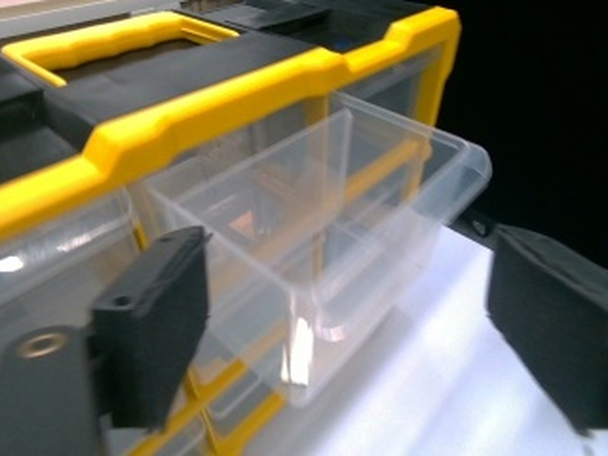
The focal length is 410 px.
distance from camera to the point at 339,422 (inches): 14.9
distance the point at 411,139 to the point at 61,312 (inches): 6.9
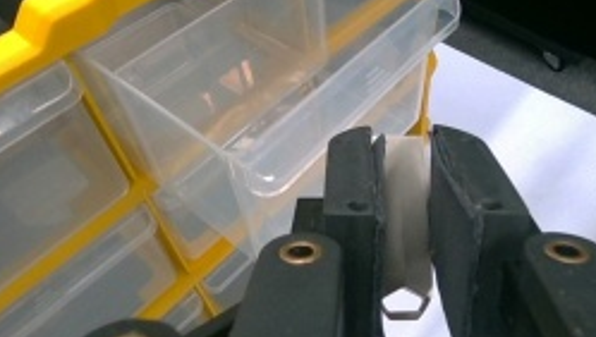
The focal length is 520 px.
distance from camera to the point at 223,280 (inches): 13.9
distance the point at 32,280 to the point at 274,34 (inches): 6.0
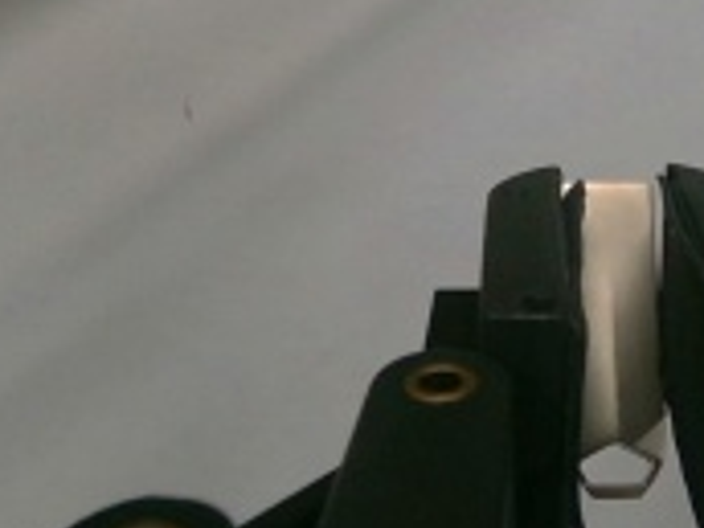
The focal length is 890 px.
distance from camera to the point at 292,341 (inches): 7.9
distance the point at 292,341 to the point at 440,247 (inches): 1.5
